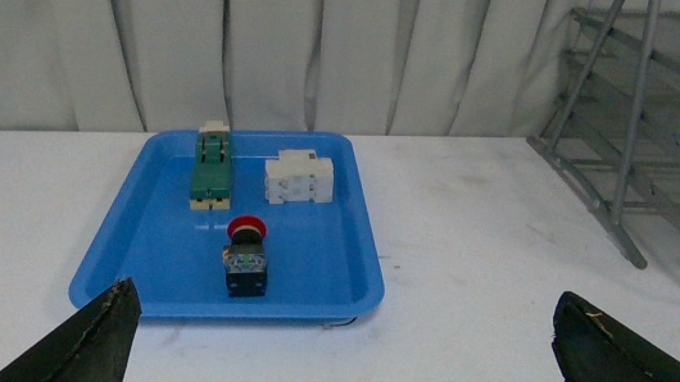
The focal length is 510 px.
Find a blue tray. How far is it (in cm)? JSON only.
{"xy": [150, 249], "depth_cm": 51.9}
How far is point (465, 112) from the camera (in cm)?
72.0
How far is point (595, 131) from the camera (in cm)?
60.4
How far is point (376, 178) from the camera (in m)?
0.645
